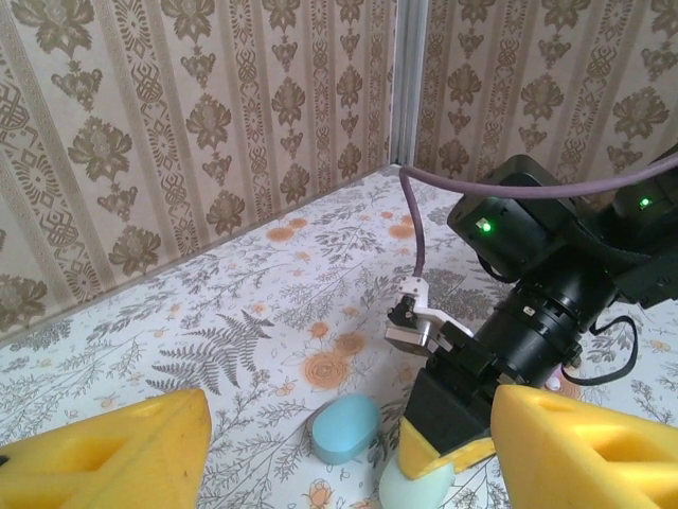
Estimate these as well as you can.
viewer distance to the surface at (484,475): 31.6 centimeters.
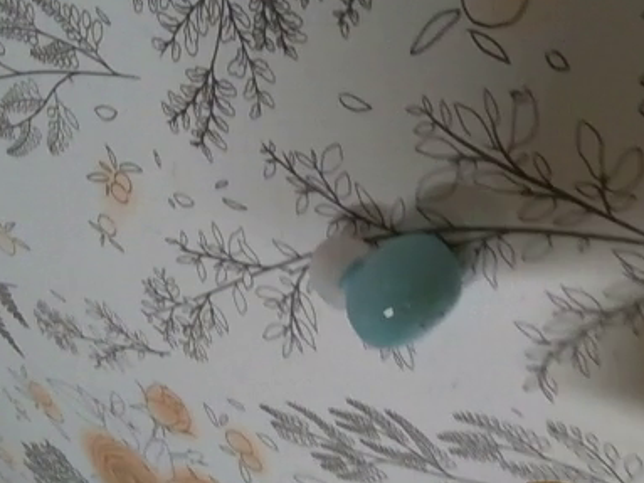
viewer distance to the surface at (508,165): 9.1 centimeters.
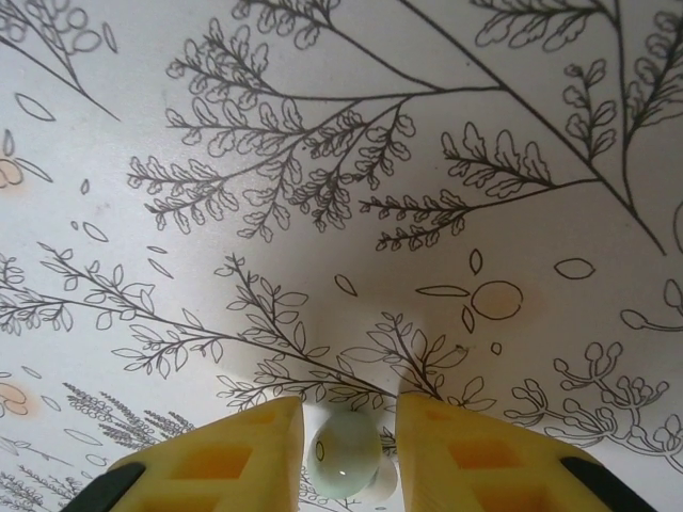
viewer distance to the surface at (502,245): 7.0 centimeters.
